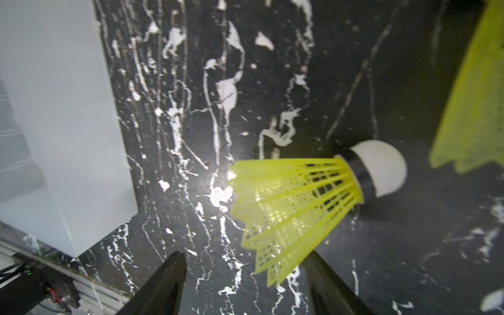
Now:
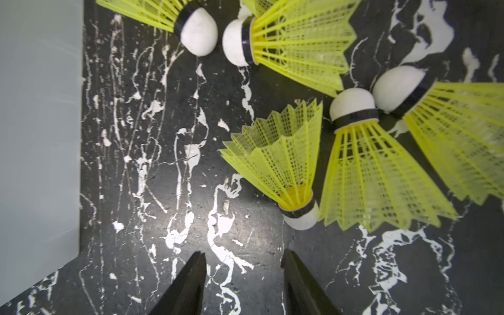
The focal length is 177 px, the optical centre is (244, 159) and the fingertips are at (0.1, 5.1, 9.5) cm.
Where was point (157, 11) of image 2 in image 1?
out of view
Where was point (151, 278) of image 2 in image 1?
[202, 234]
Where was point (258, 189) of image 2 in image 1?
[320, 130]
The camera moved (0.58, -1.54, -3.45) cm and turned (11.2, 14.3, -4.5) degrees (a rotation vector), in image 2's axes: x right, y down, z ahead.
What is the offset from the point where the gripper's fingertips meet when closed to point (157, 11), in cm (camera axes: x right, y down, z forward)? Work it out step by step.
In image 1: out of view, so can't triangulate
Estimated depth ≈ 11.3 cm
Right of the camera ≈ -5.6 cm
Down from the camera ≈ -8.9 cm
From the fingertips = (right, down, depth) − fingertips = (-5.6, -8.9, 11.3) − (0.1, 5.1, 9.5) = (-5.7, -14.0, 1.8) cm
Is that point where the fingertips would close? no
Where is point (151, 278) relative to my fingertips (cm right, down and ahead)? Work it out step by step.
In image 1: (202, 234)
Lens distortion: small
Without the rotation = (202, 234) rotated by (-11.2, -14.3, 4.5) degrees = (134, 284)
Disparity in x = 134 − 151 = -17 px
Pixels from centre = 134 − 244 = -110 px
Depth = (focal length × move right − pixels from centre × move ahead) / disparity = (177 × 0.58 − (-110) × (-3.45)) / (-17) = (102.66 − 379.5) / (-17) = -276.84 / (-17) = 16.3 cm
Right of the camera ≈ -8.6 cm
Down from the camera ≈ 10.2 cm
From the fingertips = (right, down, depth) − fingertips = (-8.6, 10.2, 16.3) − (0.1, 5.1, 9.5) = (-8.7, 5.1, 6.8) cm
Is that point where the fingertips would close? no
